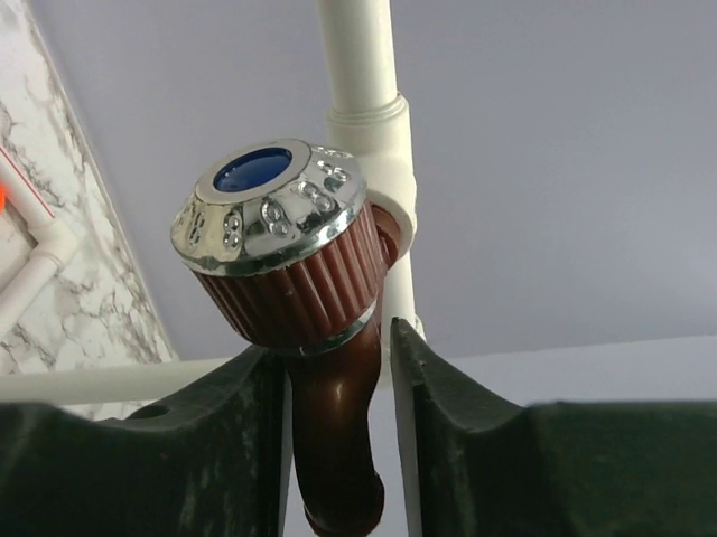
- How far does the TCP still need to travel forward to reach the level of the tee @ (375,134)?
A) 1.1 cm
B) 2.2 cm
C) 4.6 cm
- C) 4.6 cm
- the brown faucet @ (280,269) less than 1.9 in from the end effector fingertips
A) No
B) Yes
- A) No
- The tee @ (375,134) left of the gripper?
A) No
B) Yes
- A) No
